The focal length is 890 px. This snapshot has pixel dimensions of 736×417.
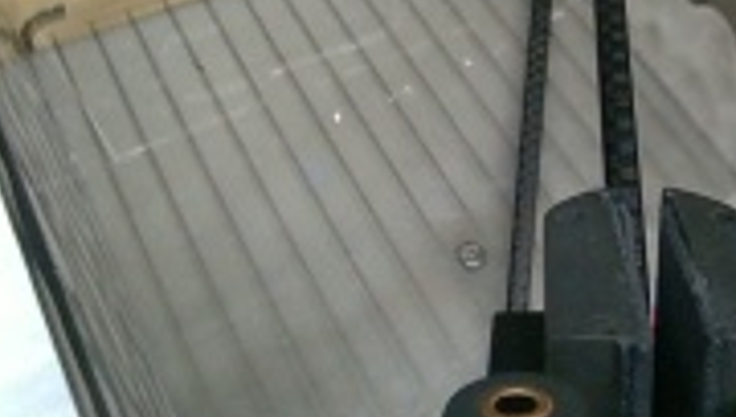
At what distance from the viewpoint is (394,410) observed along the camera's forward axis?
19.9cm

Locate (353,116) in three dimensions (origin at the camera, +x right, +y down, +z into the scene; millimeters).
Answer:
(-3, -25, 244)

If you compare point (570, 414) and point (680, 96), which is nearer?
point (570, 414)

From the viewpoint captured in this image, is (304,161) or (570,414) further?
(304,161)

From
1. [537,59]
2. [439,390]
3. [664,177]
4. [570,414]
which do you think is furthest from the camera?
[537,59]

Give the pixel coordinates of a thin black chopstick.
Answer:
(607, 26)

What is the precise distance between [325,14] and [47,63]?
76 mm

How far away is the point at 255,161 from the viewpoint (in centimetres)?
24.0

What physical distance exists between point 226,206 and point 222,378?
0.046 meters

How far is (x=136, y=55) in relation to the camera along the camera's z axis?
0.863ft

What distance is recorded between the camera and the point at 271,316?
0.706 ft

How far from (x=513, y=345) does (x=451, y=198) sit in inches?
5.56

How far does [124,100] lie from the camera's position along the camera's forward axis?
255 millimetres

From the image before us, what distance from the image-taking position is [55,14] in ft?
0.886

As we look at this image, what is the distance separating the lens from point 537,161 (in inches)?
9.04

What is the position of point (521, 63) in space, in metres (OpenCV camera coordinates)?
(0.044, -0.041, 0.248)

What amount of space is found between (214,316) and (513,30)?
0.115 meters

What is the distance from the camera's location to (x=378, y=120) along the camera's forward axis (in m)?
0.243
